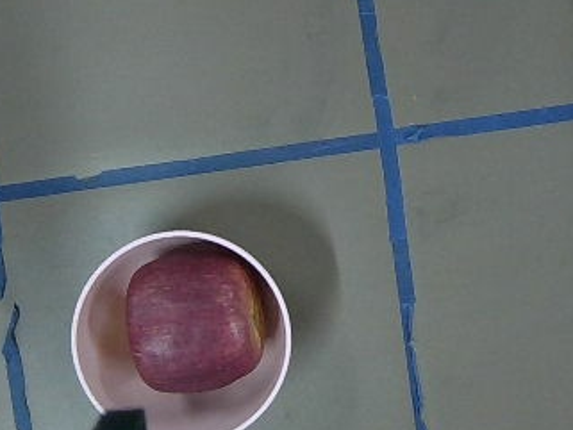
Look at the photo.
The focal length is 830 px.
<question>Give the pixel coordinates of the apple. (Use absent if it's out of view.)</question>
<answer><190, 316></answer>
